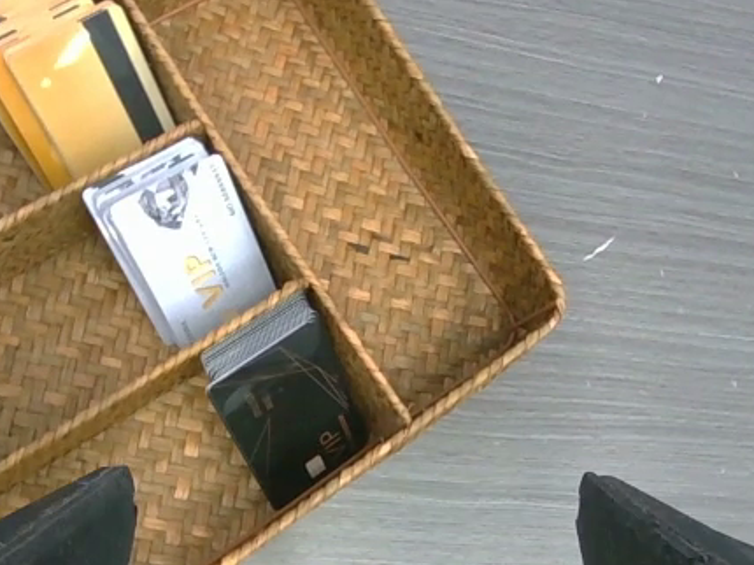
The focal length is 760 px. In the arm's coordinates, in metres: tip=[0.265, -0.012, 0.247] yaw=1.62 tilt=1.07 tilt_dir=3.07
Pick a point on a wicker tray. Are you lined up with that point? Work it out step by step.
Wicker tray: pixel (502, 211)
Spot straight below the gripper: (254, 512)
Gap right in the image ≈ 0.110 m
Gap up in the image ≈ 0.143 m
Image right, in the arm's axes = (cos(yaw), sin(yaw)) = (cos(1.62), sin(1.62)) = (-0.049, 0.999)
Image up, in the arm's axes = (-sin(yaw), cos(yaw)) = (-0.999, -0.049)
Move = gap right · image right + gap up · image up = 0.110 · (-0.049, 0.999) + 0.143 · (-0.999, -0.049) = (-0.148, 0.103) m
Goal = tip + move = (0.265, -0.012) + (-0.148, 0.103) = (0.117, 0.091) m
Distance to move = √((-0.148)² + 0.103²) = 0.180 m
Lined up (within 0.02 m)? 0.180 ≥ 0.02, so no
